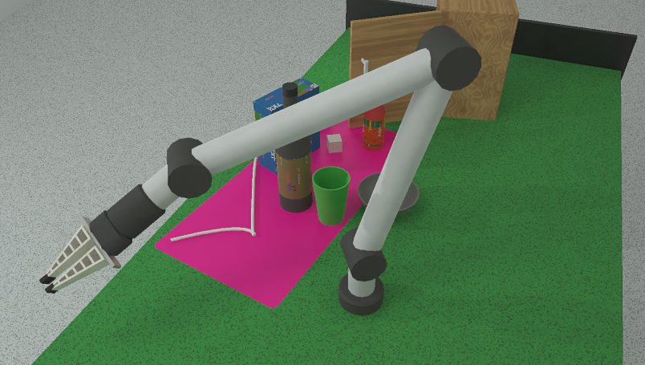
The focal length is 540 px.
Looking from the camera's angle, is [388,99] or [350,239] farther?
[350,239]

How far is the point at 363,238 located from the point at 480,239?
1.178ft

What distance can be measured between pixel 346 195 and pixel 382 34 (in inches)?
17.35

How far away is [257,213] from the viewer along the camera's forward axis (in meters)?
1.21

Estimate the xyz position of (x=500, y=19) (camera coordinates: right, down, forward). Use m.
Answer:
(0.437, -0.399, 1.314)

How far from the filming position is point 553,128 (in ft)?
4.79

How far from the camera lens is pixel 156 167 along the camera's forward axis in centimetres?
281.9

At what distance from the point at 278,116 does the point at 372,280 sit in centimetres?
36.5

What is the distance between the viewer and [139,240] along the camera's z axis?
2.40 m

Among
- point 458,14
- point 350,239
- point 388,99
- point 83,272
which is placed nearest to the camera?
point 388,99

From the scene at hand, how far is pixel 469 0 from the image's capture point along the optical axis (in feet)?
4.52

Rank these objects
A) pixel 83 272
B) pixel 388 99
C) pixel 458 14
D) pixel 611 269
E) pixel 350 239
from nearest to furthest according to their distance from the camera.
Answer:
pixel 388 99, pixel 83 272, pixel 350 239, pixel 611 269, pixel 458 14

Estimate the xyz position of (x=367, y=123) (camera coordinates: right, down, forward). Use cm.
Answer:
(11.1, -14.8, 134.2)

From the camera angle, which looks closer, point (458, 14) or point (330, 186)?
point (330, 186)

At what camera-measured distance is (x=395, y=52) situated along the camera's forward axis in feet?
4.45

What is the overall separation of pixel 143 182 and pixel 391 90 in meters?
2.23

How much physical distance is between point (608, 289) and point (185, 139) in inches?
32.72

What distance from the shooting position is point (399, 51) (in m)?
1.36

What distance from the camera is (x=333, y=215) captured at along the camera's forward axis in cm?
115.1

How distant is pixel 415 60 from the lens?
723 mm

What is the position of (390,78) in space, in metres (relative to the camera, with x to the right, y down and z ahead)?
(0.092, -0.142, 0.729)

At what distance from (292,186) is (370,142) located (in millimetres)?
303

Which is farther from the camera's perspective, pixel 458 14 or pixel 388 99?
pixel 458 14
